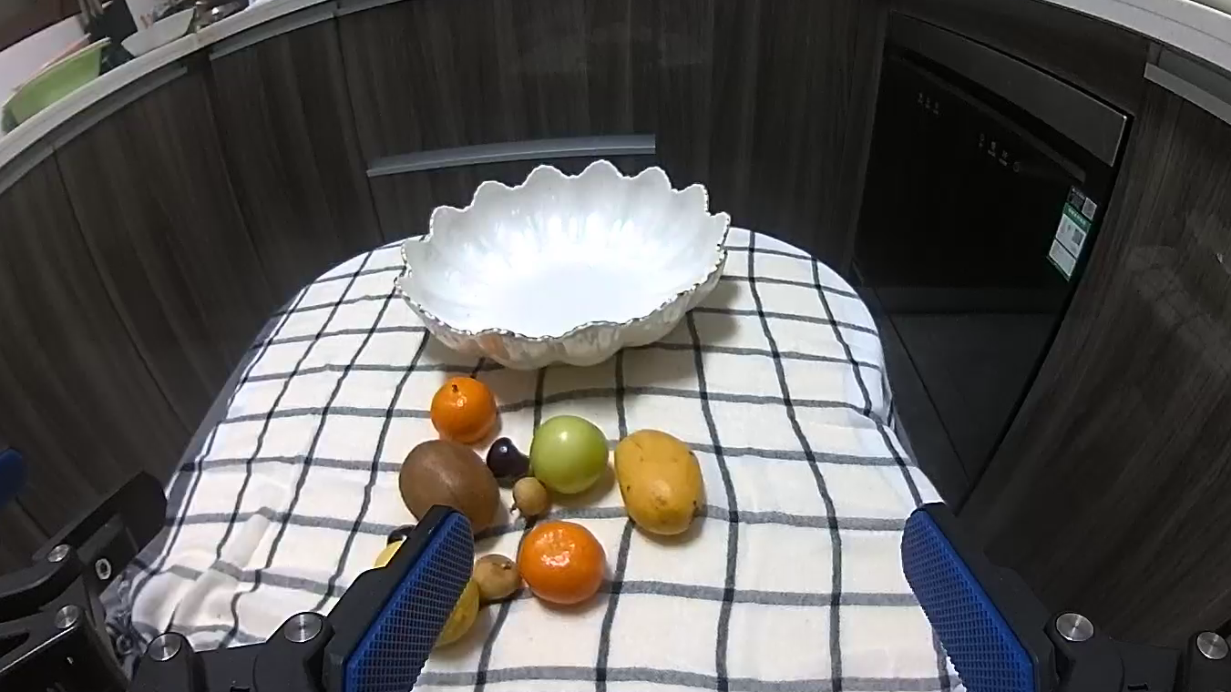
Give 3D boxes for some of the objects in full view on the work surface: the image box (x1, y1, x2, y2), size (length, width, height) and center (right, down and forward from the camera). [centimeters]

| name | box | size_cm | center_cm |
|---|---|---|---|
| orange tangerine | [518, 521, 605, 606] | [4.3, 3.8, 3.4] | [-3.0, 12.0, 28.6] |
| yellow mango | [614, 430, 703, 535] | [6.8, 4.5, 3.3] | [2.5, 8.3, 32.6] |
| green apple | [529, 415, 608, 494] | [4.5, 3.3, 4.2] | [-2.8, 7.2, 33.8] |

